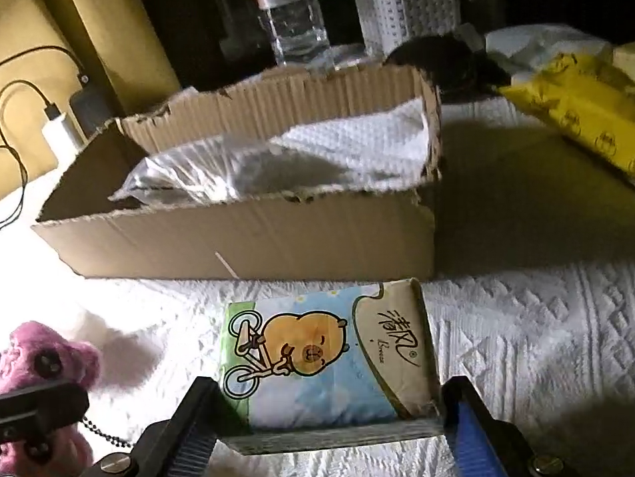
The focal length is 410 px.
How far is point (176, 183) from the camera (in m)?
0.207
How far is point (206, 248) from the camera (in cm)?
21.1
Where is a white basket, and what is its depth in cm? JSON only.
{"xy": [401, 4], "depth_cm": 35.6}
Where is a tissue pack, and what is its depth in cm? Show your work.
Pixel: (330, 368)
Edge pixels: (220, 382), (433, 356)
Size in the image = √((433 − 220)² + (382 − 356)²) = 215 px
Actual size ≈ 6.0 cm
Depth = focal length × actual size / size in the image = 410 × 6.0 / 215 = 11.4 cm
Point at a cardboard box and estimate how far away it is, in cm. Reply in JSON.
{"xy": [342, 236], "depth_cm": 18.7}
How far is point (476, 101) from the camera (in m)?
0.328
